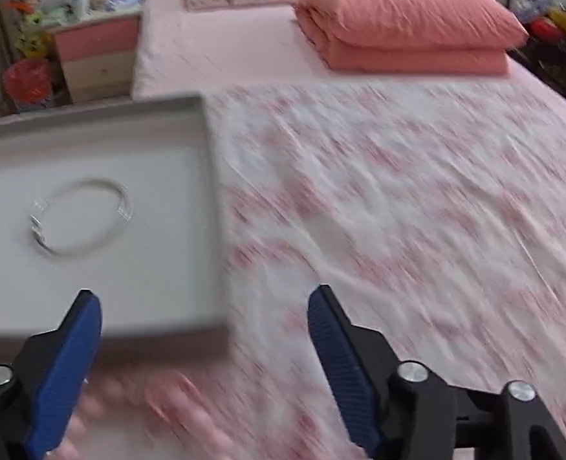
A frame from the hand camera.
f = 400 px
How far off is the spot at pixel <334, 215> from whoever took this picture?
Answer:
25.4 cm.
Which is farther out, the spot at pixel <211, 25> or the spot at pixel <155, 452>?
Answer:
The spot at pixel <211, 25>.
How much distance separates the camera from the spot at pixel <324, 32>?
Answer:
117.9 cm.
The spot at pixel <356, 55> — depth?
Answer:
105.7 cm.
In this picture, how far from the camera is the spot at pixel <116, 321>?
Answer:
19.1 cm.
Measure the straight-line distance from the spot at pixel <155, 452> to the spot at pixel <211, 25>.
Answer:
151.5 cm.
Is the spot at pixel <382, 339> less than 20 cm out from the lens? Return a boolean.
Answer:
True
